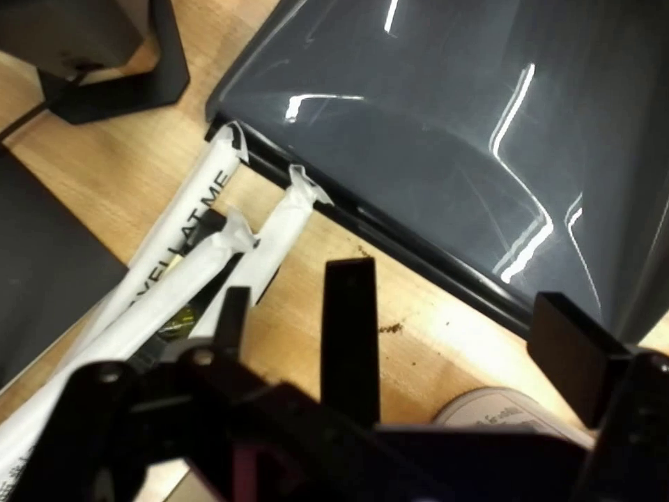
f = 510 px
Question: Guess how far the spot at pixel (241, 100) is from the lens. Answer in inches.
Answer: 9.0 inches from the camera.

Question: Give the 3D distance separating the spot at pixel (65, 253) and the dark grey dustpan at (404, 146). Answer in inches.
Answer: Around 6.4 inches, point to point.

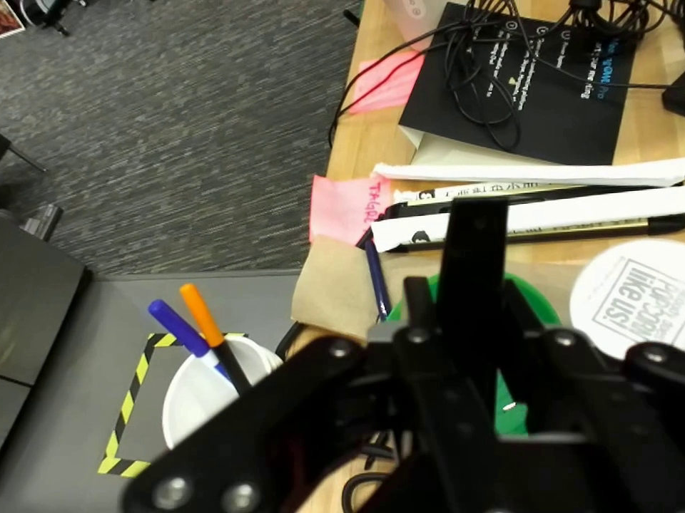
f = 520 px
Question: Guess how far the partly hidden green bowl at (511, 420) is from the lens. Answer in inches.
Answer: 13.0 inches from the camera.

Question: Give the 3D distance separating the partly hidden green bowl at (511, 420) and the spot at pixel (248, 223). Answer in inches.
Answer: Around 66.0 inches, point to point.

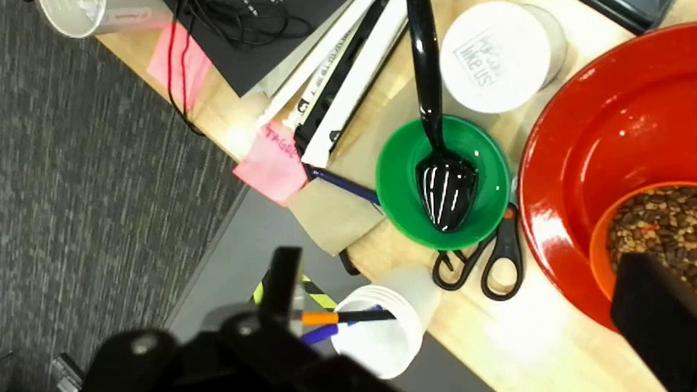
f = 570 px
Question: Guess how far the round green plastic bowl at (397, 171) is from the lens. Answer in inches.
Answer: 20.8 inches from the camera.

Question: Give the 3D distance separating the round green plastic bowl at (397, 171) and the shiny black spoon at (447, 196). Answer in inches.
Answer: Around 2.2 inches, point to point.

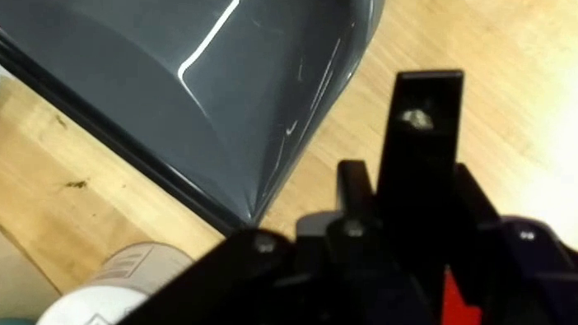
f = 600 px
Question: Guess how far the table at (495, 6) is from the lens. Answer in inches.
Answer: 14.3 inches from the camera.

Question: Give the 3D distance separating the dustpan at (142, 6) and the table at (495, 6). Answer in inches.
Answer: Around 8.4 inches, point to point.

